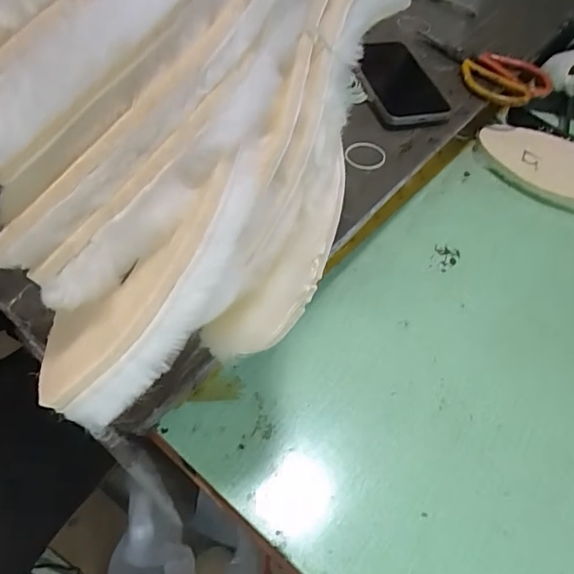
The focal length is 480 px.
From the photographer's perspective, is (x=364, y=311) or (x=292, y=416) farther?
(x=364, y=311)

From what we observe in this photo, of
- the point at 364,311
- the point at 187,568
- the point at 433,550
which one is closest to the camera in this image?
the point at 433,550

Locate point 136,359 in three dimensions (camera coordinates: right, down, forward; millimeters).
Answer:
(-58, 28, 186)

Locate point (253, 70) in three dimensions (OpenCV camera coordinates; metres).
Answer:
(-0.013, -0.086, 0.192)

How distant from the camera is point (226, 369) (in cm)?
38.8

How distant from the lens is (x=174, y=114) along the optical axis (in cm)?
17.8

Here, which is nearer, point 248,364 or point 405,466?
point 405,466

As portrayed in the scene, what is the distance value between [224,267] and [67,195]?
0.06 meters

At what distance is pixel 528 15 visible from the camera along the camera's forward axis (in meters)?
0.79

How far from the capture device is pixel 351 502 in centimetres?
33.6

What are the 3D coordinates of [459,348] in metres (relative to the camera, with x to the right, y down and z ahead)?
(0.150, 0.054, 0.419)

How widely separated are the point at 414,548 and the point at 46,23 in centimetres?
34.8

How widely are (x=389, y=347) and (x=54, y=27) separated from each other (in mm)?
330

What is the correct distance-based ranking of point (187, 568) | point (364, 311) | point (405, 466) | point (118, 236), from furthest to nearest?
point (187, 568) → point (364, 311) → point (405, 466) → point (118, 236)

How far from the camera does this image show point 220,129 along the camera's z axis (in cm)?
18.9

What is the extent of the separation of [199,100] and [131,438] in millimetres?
303

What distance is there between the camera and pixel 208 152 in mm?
189

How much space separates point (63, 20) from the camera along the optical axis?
0.16 metres

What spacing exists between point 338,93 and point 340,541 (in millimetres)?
276

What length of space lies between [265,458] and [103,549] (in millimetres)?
739

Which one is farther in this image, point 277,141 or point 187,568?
point 187,568

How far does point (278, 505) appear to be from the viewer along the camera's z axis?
32.9 centimetres

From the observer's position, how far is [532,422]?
383 mm
